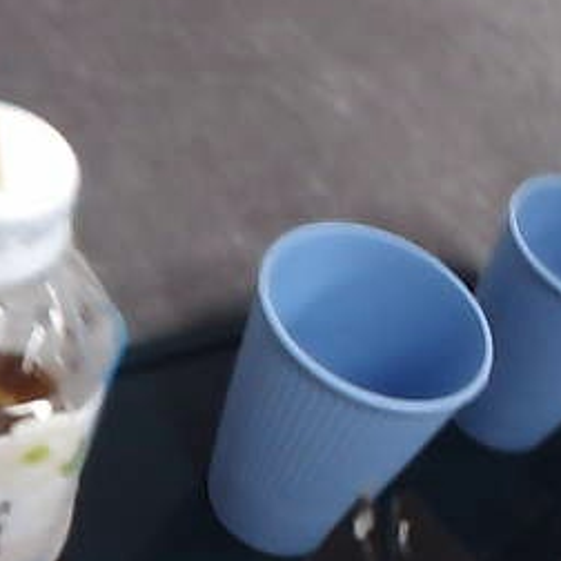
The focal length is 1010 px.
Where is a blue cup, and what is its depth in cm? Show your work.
Position in the image: (366, 341)
Edge pixels: (209, 484), (436, 258)
Span in pixels = sqrt((436 - 209)^2 + (484 - 258)^2) = 320 px
True span: about 12.0 cm
Distance = focal length * true span / span in pixels = 1010 * 12.0 / 320 = 37.9 cm
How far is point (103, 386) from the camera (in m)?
0.204
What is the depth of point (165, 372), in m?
0.426
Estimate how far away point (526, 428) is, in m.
0.453
